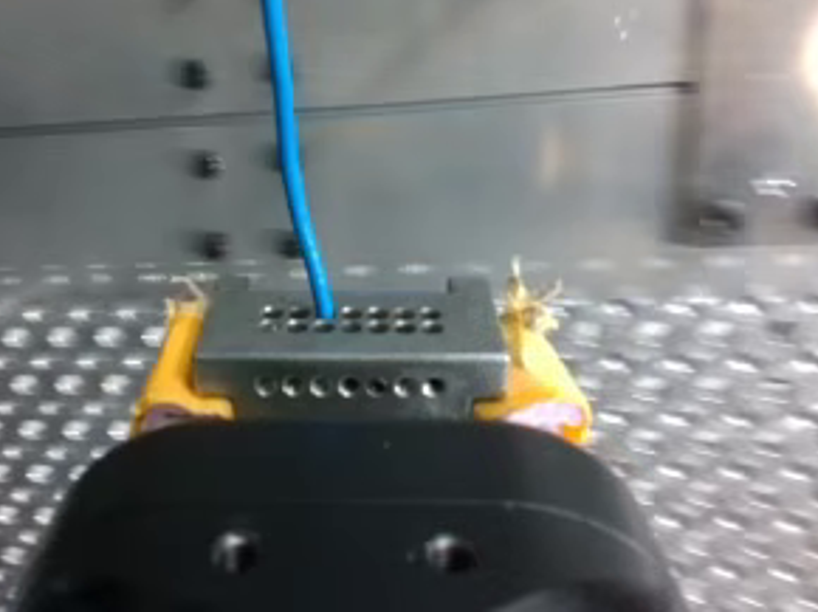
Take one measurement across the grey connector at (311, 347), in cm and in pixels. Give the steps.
Actual size ~ 4.3 cm
Edge pixels: (198, 349), (505, 346)
Size in pixels = sqrt((505 - 198)**2 + (349 - 346)**2) = 307 px
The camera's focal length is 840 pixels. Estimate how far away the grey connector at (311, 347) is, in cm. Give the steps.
Distance from the camera = focal length * actual size / size in pixels = 840 * 4.3 / 307 = 11.8 cm
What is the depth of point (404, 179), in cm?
28.9
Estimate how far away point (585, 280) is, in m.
0.287
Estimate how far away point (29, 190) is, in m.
0.320
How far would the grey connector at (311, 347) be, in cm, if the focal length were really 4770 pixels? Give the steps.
Distance from the camera = focal length * actual size / size in pixels = 4770 * 4.3 / 307 = 66.8 cm
